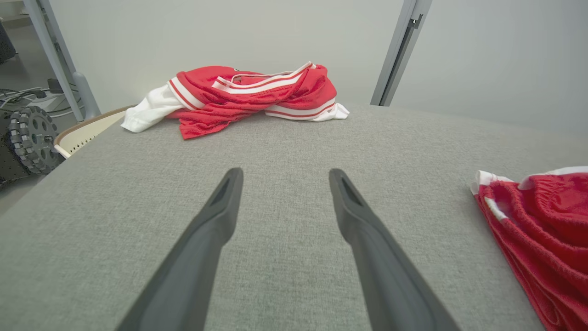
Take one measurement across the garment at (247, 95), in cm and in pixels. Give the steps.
Physical size ≈ 29.9 cm
Edges: (126, 111), (332, 85)
Size in the image = √((332 − 126)² + (111 − 85)²) = 208 px
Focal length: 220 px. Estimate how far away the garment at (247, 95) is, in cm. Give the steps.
Depth = focal length × physical size / size in the image = 220 × 29.9 / 208 = 31.6 cm
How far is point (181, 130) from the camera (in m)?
0.278
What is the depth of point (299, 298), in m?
0.150
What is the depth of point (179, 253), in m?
0.062
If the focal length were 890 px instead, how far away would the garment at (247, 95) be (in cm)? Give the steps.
Depth = focal length × physical size / size in the image = 890 × 29.9 / 208 = 127.9 cm
